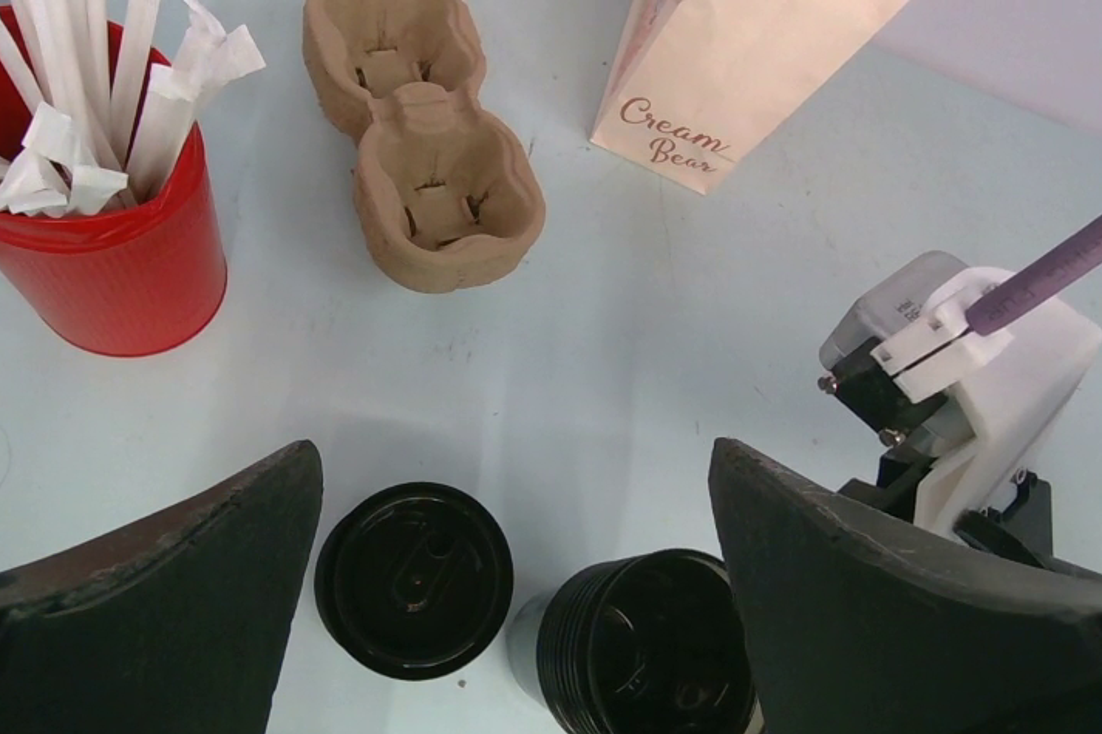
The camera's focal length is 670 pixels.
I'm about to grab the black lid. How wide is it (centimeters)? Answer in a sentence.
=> The physical width of the black lid comes out to 9.0cm.
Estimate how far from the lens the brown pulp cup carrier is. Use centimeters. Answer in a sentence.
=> The brown pulp cup carrier has a depth from the camera of 44.2cm.
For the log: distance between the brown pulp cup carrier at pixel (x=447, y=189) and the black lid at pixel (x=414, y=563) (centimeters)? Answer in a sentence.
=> Taking depth into account, the brown pulp cup carrier at pixel (x=447, y=189) and the black lid at pixel (x=414, y=563) are 24.5cm apart.
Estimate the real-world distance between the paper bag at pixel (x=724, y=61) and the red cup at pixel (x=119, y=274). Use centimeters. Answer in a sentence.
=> The distance from the paper bag at pixel (x=724, y=61) to the red cup at pixel (x=119, y=274) is 38.7cm.
